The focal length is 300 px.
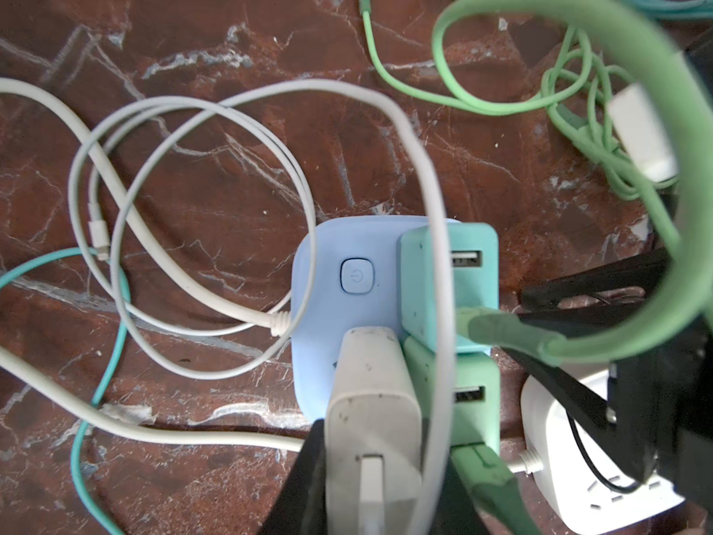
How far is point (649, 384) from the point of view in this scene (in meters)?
0.094

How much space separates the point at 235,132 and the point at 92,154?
0.071 metres

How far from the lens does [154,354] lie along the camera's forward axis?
0.584 feet

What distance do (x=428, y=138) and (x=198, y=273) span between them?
148mm

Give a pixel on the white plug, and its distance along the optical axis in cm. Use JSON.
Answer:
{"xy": [370, 393], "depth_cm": 7.9}

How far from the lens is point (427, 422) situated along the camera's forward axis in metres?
0.090

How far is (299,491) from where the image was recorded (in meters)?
0.067

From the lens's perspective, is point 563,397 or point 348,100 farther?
point 348,100

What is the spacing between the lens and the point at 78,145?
0.165 m

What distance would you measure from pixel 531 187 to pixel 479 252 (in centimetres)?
10.6

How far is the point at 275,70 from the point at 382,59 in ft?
0.192

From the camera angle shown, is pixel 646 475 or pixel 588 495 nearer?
pixel 646 475

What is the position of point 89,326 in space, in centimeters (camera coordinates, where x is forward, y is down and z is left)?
(17.6, 3.0, 14.6)

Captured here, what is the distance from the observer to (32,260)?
0.165 meters

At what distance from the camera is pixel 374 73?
166 millimetres

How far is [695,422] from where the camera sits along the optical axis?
3.37 inches

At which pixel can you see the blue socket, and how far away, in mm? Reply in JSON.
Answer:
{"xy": [317, 297], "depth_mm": 137}

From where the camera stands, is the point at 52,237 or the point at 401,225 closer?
the point at 401,225

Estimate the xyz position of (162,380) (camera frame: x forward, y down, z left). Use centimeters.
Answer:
(18.2, 6.1, 11.0)

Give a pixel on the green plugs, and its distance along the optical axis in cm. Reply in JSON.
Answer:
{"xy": [475, 290], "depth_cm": 10.7}
